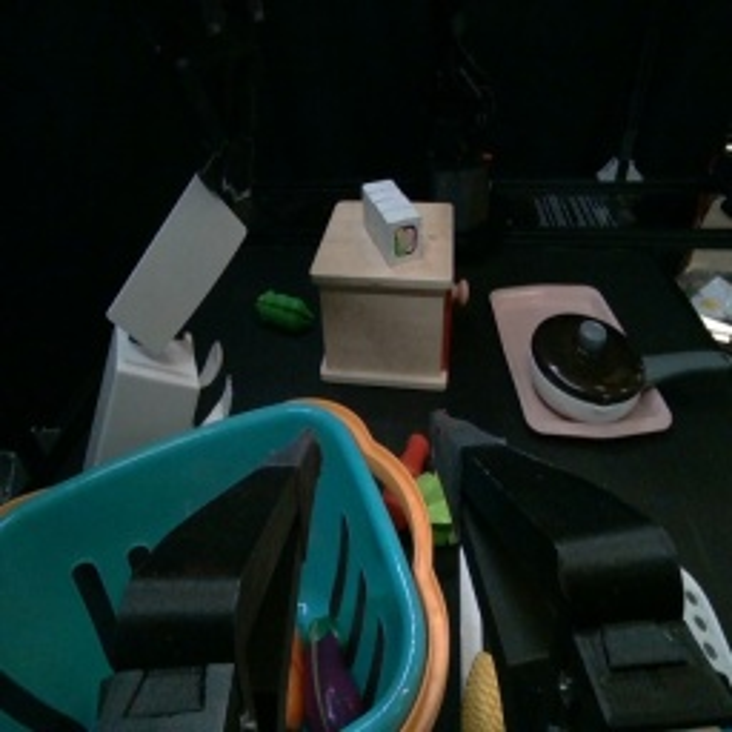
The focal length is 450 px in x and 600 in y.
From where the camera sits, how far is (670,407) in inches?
21.36

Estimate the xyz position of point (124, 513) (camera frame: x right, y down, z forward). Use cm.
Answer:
(-16.3, 7.2, 29.8)

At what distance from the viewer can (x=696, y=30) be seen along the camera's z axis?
0.90 metres

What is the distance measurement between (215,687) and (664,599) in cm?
7.1

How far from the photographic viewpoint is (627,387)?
504mm

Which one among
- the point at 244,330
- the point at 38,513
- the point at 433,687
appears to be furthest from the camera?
the point at 244,330

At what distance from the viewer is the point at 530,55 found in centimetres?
94.3

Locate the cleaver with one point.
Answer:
[178, 255]

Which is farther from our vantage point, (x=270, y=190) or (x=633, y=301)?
(x=270, y=190)

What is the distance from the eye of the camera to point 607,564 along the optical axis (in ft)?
0.24

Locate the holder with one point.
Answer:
(138, 398)

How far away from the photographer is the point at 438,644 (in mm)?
221

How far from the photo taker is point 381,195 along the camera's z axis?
54.9 centimetres

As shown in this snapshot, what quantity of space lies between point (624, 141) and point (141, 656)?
1181 millimetres

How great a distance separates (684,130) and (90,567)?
1233 mm

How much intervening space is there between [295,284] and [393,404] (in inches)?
11.63

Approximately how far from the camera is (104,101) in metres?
0.61

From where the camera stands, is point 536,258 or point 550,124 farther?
point 550,124

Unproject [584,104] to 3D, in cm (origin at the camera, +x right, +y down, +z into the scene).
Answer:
(47.7, -43.8, 97.5)

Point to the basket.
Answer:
(253, 467)
